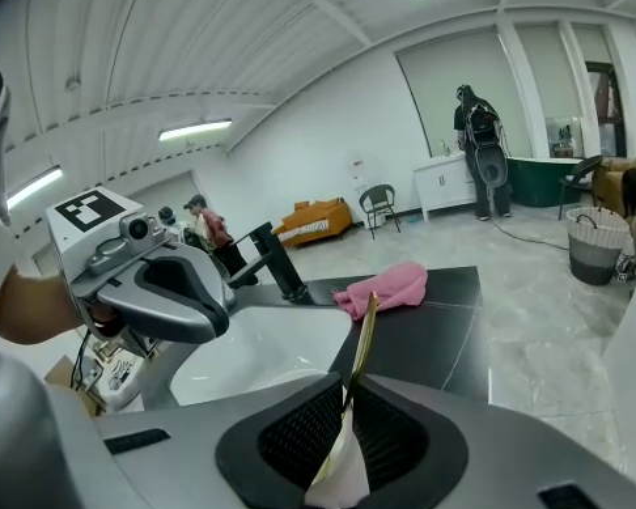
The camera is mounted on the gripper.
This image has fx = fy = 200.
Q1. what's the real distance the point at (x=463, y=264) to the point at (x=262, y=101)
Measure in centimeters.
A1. Estimated: 387.5 centimeters.

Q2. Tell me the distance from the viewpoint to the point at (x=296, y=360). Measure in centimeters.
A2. The depth is 29.8 centimeters.

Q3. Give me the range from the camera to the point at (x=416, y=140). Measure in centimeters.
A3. Depth: 258.2 centimeters.

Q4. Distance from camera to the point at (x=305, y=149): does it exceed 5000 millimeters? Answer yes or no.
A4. No.

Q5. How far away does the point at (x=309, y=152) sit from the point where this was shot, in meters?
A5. I'd estimate 3.545 meters.

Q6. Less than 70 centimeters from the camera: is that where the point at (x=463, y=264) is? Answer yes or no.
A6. No.

